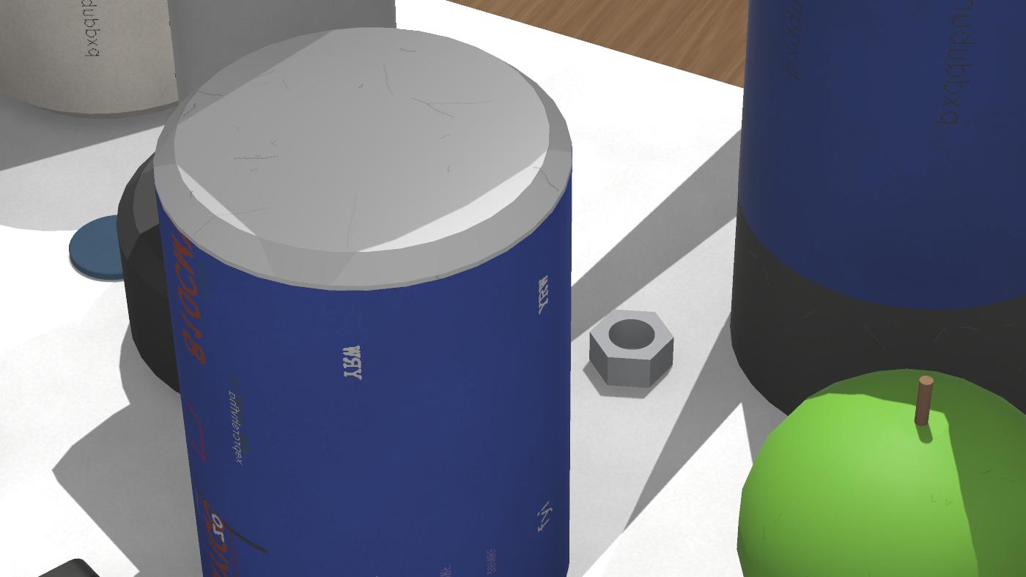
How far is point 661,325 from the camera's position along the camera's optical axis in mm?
571

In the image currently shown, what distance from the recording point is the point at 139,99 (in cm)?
63.6

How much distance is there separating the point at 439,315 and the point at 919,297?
0.419 ft

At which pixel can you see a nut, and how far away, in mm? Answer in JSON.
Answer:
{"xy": [631, 335], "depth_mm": 576}

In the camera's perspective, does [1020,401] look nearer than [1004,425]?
No

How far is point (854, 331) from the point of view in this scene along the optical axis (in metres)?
0.534

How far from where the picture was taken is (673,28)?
71.82 inches

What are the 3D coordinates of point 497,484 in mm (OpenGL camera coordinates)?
(-3, -36, -472)

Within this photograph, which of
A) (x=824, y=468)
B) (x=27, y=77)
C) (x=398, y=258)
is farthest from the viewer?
(x=27, y=77)

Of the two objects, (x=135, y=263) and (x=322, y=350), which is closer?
(x=322, y=350)

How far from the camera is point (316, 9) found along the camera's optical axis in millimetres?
508

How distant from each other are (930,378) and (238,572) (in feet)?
0.441

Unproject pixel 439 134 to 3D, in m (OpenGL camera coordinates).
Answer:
(-0.013, 0.027, -0.456)

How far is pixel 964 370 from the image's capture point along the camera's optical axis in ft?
1.764

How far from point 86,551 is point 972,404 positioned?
0.183 m

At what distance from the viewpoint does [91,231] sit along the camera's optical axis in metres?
0.608

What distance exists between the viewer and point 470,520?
1.551 ft
